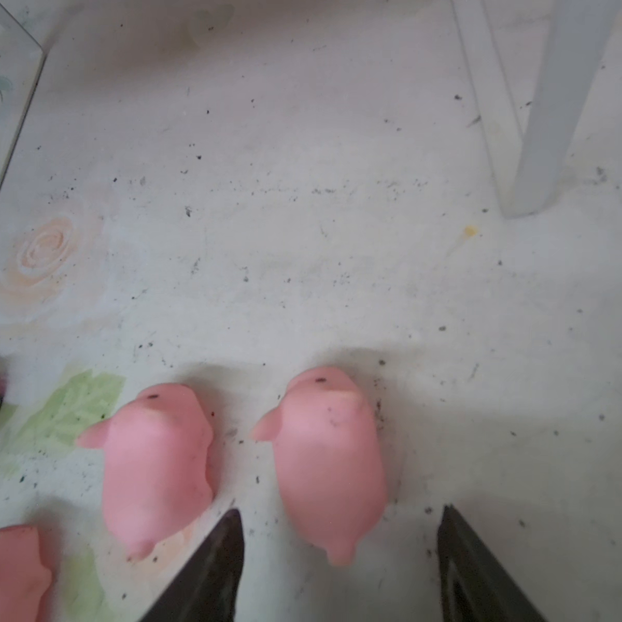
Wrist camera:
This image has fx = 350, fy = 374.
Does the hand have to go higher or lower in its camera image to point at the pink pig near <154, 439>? Up.
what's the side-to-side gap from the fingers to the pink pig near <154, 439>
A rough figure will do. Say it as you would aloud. Left by six centimetres.
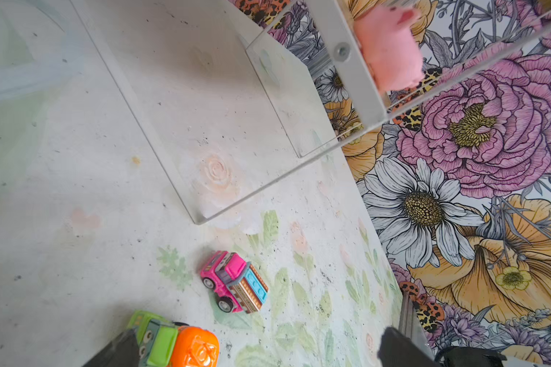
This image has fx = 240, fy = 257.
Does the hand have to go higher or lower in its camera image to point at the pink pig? Up.
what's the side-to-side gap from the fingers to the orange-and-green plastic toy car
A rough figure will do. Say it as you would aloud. Left by four centimetres.
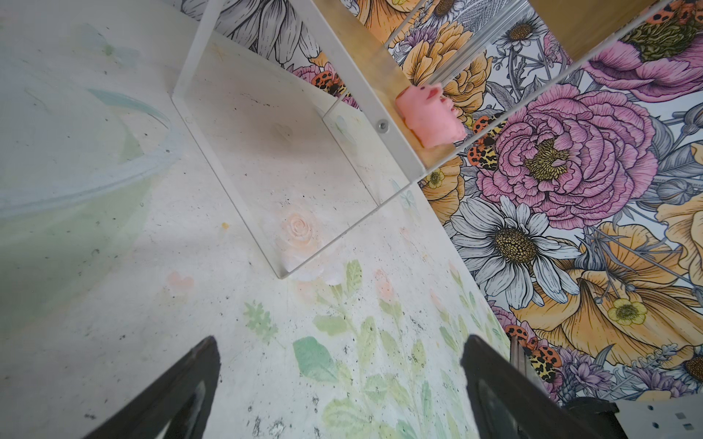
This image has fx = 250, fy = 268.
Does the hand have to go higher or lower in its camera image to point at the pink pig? Up.
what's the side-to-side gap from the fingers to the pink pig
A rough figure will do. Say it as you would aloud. Right by six centimetres.
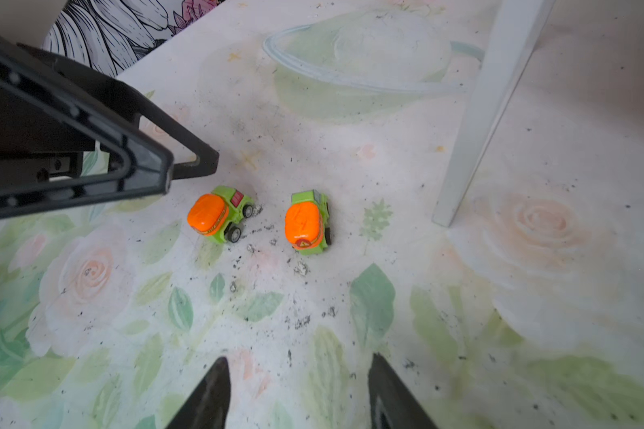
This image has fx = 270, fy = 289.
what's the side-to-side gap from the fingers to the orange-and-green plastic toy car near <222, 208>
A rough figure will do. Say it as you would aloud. Left by six centimetres.
